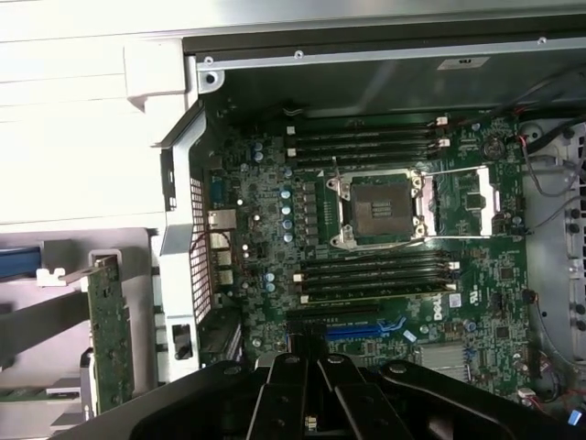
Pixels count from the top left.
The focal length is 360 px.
As the crow flies, the gpu seen at [110, 334] to the motherboard seen at [265, 239] is 159 mm.
The image puts the motherboard seen at [265, 239] at a depth of 349 mm.
Measured from the camera, the farther of the point at [287, 370] and the gpu seen at [110, 334] is the gpu seen at [110, 334].
The camera sees the point at [88, 112] at a depth of 364 mm.
The distance of the point at [88, 112] from the point at [373, 261] is about 324 mm.
The point at [373, 261] lies at roughly 350 mm from the camera.
From the lens, the point at [77, 62] is about 363 mm away.
